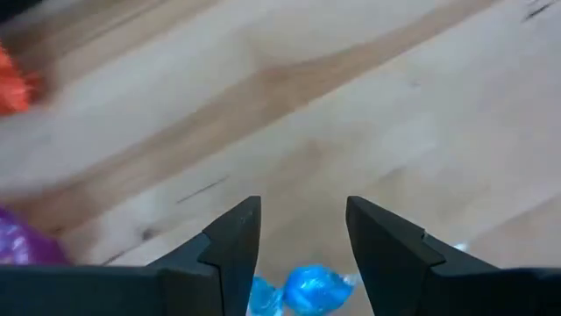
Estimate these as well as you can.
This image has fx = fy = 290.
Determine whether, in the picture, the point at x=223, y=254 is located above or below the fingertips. The point at x=223, y=254 appears below the fingertips in the picture.
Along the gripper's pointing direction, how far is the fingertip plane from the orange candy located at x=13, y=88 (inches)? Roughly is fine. Something like 1 inch.
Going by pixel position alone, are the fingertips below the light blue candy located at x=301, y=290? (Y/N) N.
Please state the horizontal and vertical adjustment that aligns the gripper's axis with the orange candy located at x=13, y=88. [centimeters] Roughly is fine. To center the orange candy located at x=13, y=88 on the tool axis, the gripper moves 12 centimeters to the left and 4 centimeters up.
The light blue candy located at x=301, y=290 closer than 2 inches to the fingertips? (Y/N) Y
